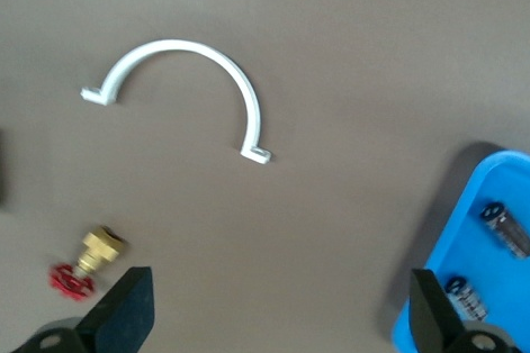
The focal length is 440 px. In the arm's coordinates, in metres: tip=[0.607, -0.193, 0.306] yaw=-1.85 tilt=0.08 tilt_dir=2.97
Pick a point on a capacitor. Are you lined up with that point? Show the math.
Capacitor: at (496, 215)
Where the gripper would land: (296, 138)
Error right in the image ≈ 0.208 m
Error up in the image ≈ -0.081 m
Image right, in the arm's axes = (cos(yaw), sin(yaw)) = (cos(-1.85), sin(-1.85)) = (-0.276, -0.961)
Image up, in the arm's axes = (-sin(yaw), cos(yaw)) = (0.961, -0.276)
Move = error right × image right + error up × image up = 0.208 × (-0.276, -0.961) + (-0.081) × (0.961, -0.276) = (-0.135, -0.178) m
Goal = tip + move = (0.607, -0.193) + (-0.135, -0.178) = (0.472, -0.371) m
Distance to move = √((-0.135)² + (-0.178)²) = 0.223 m
Lined up (within 0.02 m)? 0.223 ≥ 0.02, so no
